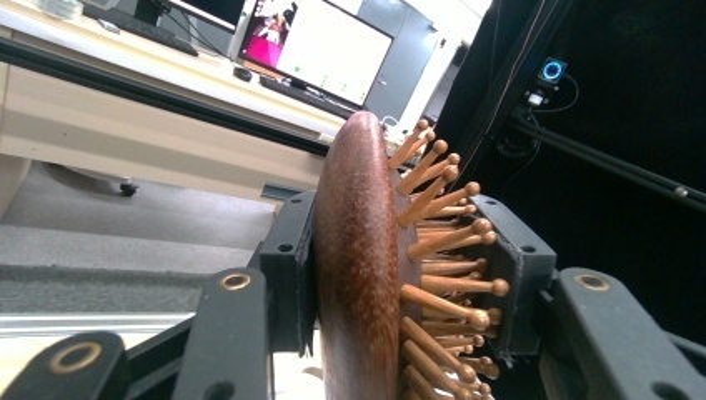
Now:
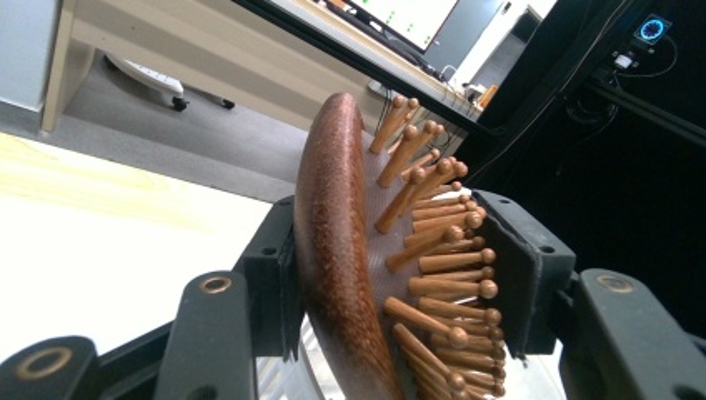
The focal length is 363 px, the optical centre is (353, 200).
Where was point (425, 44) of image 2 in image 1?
[362, 99]
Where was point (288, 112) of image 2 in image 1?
[236, 186]
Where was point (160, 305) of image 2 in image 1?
out of view
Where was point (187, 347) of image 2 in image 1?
on the gripper
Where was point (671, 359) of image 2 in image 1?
on the gripper
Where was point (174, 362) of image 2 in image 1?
on the gripper
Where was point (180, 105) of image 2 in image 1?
[129, 191]
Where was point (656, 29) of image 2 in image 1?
[556, 69]
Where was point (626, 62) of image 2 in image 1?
[538, 100]
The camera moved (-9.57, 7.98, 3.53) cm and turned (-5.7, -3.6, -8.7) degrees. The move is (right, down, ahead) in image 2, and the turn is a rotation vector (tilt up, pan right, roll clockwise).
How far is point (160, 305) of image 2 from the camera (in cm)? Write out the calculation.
Same point in image 1: out of view, so can't triangulate
Estimated depth ≈ 21.8 cm
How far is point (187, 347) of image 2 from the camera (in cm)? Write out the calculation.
Same point in image 1: it moves with the camera, so can't triangulate
Estimated depth ≈ 5.7 cm
